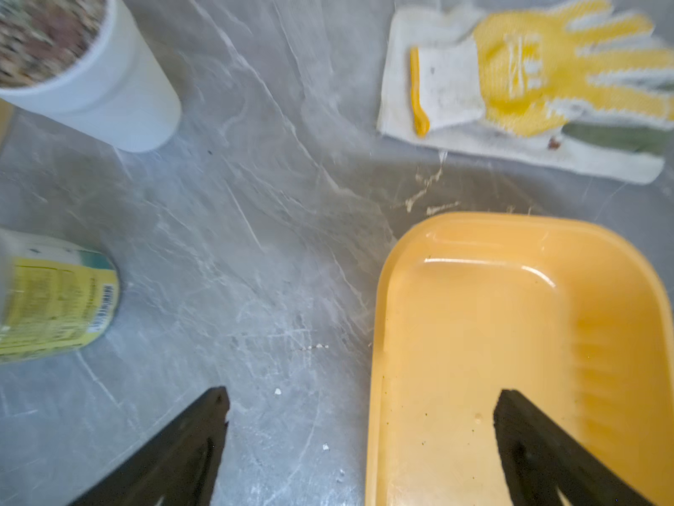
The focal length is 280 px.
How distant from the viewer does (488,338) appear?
0.663ft

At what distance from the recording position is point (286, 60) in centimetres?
24.9

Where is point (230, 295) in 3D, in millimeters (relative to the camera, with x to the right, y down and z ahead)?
(-79, 30, 220)

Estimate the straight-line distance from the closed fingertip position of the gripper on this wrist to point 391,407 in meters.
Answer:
0.121

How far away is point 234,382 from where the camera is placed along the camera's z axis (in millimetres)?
210

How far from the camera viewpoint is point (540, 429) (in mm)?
74

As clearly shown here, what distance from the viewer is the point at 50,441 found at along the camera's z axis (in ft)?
0.694

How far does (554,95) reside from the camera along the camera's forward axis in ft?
0.671

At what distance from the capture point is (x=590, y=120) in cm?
21.8

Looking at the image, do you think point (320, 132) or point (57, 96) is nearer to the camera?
point (57, 96)

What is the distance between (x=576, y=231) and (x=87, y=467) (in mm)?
346

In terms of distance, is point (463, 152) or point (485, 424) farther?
point (463, 152)

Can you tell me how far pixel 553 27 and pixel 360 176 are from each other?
8.02 inches

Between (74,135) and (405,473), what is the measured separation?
35.5 cm

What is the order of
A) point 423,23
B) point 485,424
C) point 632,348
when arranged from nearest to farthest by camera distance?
point 632,348
point 485,424
point 423,23

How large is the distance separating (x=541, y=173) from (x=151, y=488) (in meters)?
0.281

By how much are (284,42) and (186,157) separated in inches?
5.05

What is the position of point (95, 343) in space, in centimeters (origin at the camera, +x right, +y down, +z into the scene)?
(-17.4, 6.1, 22.0)

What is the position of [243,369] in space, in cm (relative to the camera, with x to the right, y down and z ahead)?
(-6.6, 7.8, 21.1)

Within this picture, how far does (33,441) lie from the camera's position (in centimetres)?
21.2

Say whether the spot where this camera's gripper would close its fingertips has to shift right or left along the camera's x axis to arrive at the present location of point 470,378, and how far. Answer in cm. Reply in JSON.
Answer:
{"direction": "right", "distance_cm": 8.9}

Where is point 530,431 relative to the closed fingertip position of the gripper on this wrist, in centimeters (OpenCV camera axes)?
(4.8, 0.0, -1.8)

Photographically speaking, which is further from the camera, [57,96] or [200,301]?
[200,301]

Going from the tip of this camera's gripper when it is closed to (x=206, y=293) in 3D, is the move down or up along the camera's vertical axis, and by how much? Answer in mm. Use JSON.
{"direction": "up", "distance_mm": 20}

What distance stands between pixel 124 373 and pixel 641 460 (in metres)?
0.332

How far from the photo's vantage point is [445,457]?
7.58 inches

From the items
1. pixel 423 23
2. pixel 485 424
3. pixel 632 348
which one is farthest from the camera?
pixel 423 23
